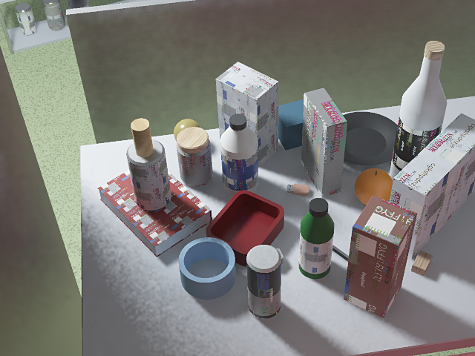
The box at (438, 180) is how far from the camera in m? 1.19 metres
How far into the scene is the bottle at (239, 156), counting from the camera in m? 1.32 metres
Which object has the greater depth, the tray at (247, 223) or the spot at pixel (214, 118)? the spot at pixel (214, 118)
